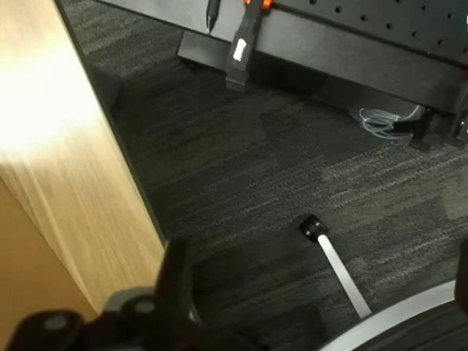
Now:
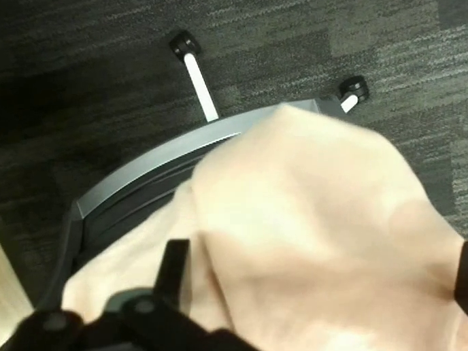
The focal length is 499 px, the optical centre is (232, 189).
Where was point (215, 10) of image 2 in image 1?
[336, 193]
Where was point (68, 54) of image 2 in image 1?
[207, 248]
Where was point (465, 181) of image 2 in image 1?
out of view
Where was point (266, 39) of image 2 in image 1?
[385, 212]
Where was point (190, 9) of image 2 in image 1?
[313, 196]
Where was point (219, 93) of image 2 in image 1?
[348, 266]
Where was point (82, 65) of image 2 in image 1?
[219, 256]
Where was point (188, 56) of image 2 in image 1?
[321, 236]
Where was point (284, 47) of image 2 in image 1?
[403, 217]
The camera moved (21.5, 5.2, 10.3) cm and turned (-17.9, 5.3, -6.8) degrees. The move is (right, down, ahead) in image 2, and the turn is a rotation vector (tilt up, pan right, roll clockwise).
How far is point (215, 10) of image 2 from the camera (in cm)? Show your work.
Same point in image 1: (336, 193)
Lens distortion: small
Without the rotation = (336, 193) rotated by (17.9, -5.3, 6.8) degrees = (300, 44)
Shift in x = 300 - 215 = 85 px
Pixels from centre = 300 - 232 = 68 px
Depth = (focal length * move right - pixels from centre * move ahead) / shift = (499 * 21.5 - 68 * 10.3) / 85 = (10728.5 - 700.4) / 85 = 10028.1 / 85 = 118.0 cm
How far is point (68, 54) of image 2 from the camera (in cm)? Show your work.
Same point in image 1: (207, 248)
Lens distortion: small
Without the rotation = (207, 248) rotated by (17.9, -5.3, 6.8) degrees = (162, 84)
Shift in x = 162 - 68 = 94 px
Pixels from centre = 162 - 232 = -70 px
Depth = (focal length * move right - pixels from centre * move ahead) / shift = (499 * 21.5 - (-70) * 10.3) / 94 = (10728.5 - (-721)) / 94 = 11449.5 / 94 = 121.8 cm
